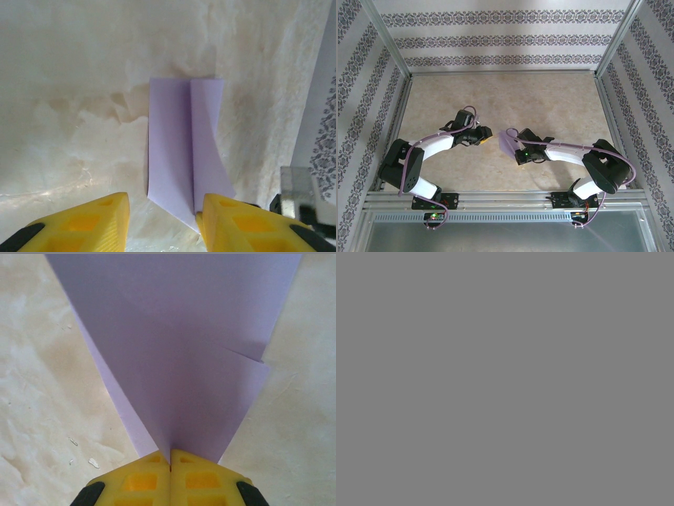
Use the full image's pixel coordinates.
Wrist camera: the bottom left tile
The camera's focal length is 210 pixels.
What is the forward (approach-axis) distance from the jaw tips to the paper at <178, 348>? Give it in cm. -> 1.9
